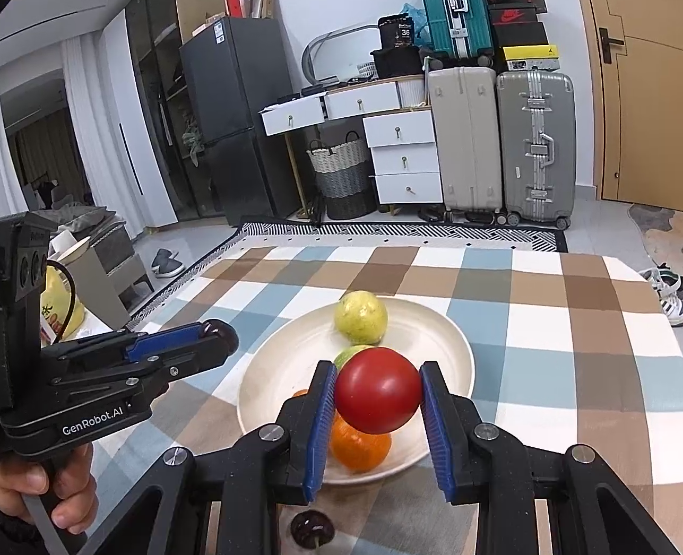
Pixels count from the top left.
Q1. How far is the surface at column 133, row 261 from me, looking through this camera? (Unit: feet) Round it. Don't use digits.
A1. six feet

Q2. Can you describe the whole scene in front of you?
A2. You are at a table with a checked cloth, holding a round red item between your gripper's jaws above a pale plate of fruit. Another black gripper, held by a person's hand, reaches in from the left. Behind the table are suitcases, white drawers, a woven basket, a dark fridge and a wooden door.

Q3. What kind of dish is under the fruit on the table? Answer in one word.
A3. Plate

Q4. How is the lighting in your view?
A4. Bright and fairly even

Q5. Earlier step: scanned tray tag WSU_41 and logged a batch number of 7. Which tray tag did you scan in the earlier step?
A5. WSU_41

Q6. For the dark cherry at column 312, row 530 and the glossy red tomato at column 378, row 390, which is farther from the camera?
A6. the dark cherry

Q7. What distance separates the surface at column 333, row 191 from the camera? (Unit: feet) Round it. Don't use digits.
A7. seven feet

